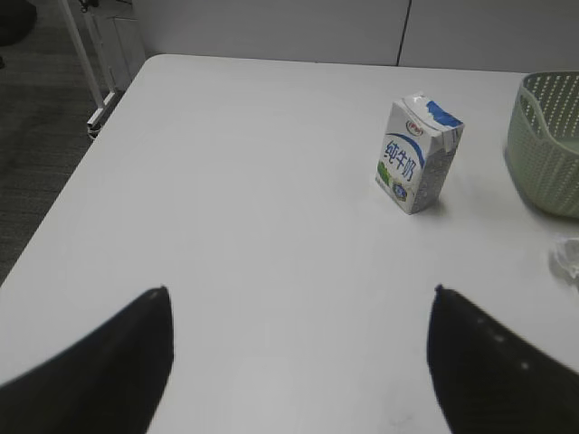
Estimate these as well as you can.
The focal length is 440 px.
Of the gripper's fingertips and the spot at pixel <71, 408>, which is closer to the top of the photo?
the gripper's fingertips
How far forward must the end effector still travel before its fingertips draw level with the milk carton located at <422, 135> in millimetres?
317
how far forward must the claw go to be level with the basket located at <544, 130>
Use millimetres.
333
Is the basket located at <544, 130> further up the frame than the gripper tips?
yes
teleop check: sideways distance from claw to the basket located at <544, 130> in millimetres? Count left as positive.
-241
